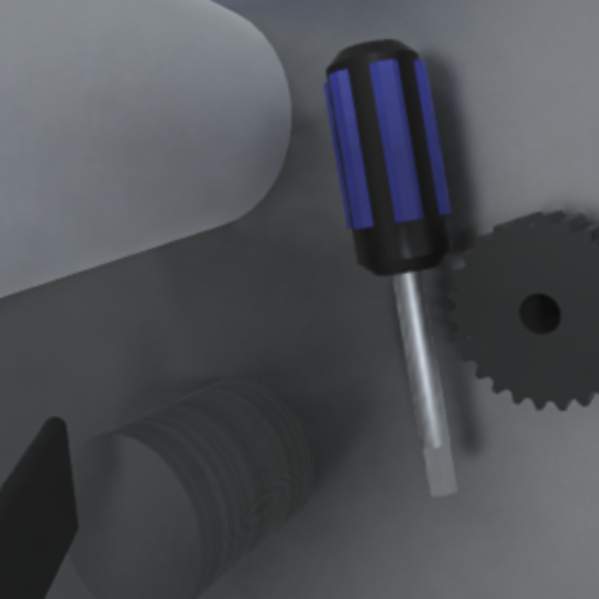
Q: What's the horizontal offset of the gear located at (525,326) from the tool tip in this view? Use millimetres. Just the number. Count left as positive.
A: -21
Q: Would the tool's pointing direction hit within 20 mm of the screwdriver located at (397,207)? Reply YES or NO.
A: NO
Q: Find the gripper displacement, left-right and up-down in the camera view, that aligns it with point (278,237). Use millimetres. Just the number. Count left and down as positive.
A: (27, -15)
